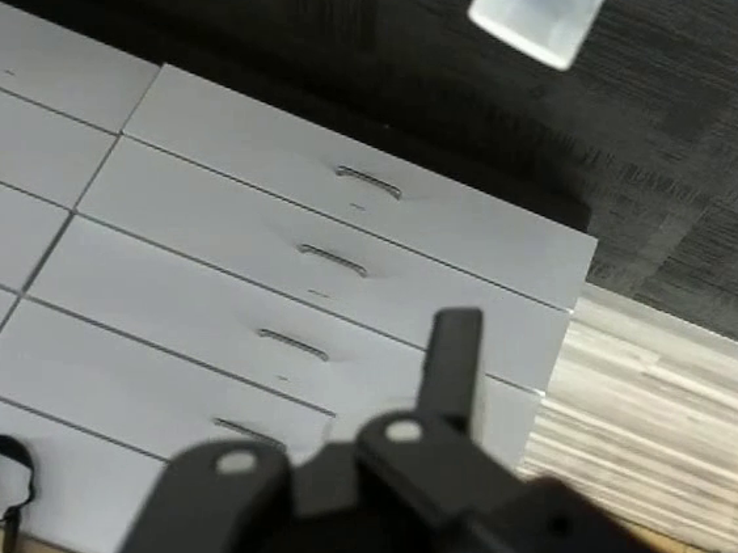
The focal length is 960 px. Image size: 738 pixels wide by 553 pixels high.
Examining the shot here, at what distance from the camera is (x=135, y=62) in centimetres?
164.3

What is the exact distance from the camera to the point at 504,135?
1567 mm

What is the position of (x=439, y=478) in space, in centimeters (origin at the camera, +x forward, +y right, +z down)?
(10.8, 0.8, 2.2)

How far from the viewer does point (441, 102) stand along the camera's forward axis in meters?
1.561

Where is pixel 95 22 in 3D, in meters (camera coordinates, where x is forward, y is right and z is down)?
(1.714, -0.448, -0.427)

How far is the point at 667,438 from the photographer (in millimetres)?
2548

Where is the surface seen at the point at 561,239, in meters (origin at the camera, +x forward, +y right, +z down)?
(1.573, 0.319, -0.062)

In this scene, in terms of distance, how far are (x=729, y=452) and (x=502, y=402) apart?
1259 mm

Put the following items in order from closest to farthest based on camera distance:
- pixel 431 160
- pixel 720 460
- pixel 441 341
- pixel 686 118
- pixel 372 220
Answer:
pixel 441 341, pixel 686 118, pixel 372 220, pixel 431 160, pixel 720 460

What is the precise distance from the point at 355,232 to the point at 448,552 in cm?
146.4

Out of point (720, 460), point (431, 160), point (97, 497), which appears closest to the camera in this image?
point (97, 497)

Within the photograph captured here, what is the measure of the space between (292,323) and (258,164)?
0.269 metres

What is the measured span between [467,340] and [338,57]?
4.824ft

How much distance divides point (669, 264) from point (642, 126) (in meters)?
0.420

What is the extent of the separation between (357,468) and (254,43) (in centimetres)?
158.9

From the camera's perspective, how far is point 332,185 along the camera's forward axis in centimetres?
158.1

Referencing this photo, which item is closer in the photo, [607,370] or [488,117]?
[488,117]

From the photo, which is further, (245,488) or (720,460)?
(720,460)

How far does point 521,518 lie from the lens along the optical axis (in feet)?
0.305

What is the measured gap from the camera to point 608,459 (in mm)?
2899

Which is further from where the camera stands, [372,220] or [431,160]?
[431,160]

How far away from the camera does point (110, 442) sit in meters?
1.450

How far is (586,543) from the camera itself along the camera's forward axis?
0.089 m
